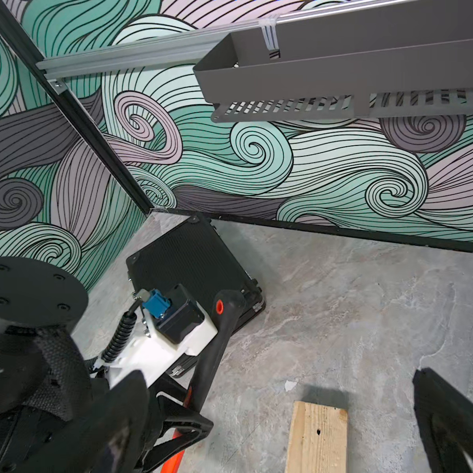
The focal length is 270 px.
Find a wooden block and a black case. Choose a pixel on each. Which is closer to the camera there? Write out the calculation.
Wooden block: at (317, 450), depth ≈ 35.0 cm
Black case: at (188, 258), depth ≈ 59.5 cm
Comparison: 35.0 < 59.5
Closer to the camera: wooden block
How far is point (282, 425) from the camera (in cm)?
41.0
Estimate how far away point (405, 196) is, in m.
0.537
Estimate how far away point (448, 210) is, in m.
0.527
